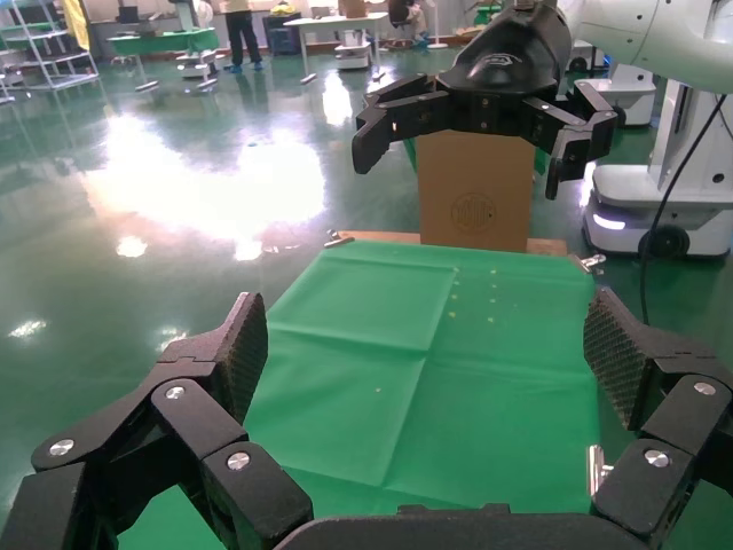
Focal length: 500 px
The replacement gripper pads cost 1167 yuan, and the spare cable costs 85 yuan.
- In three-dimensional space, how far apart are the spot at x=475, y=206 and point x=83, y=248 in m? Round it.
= 2.1
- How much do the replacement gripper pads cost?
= The replacement gripper pads cost 1167 yuan.
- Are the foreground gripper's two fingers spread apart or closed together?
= The two fingers are spread wide apart.
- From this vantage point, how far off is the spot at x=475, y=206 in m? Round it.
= 1.7
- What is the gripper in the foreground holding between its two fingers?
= Nothing
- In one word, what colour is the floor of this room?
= Green
